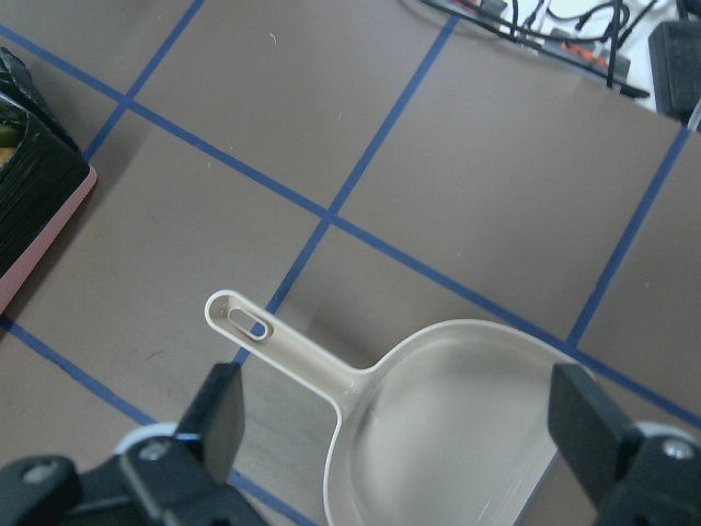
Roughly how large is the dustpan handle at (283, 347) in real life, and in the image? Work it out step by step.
True size: about 14.9 cm
Endpoints: (211, 298), (356, 397)
Size in the image = sqrt((356 - 211)^2 + (397 - 298)^2) = 176 px
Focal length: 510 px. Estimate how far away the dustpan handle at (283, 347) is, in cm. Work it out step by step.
Depth = focal length * true size / size in the image = 510 * 14.9 / 176 = 43.2 cm
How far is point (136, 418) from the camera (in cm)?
43.2
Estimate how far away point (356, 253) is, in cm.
46.3
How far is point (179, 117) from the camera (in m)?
0.508
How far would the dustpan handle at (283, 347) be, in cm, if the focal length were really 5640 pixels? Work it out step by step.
Depth = focal length * true size / size in the image = 5640 * 14.9 / 176 = 477.5 cm
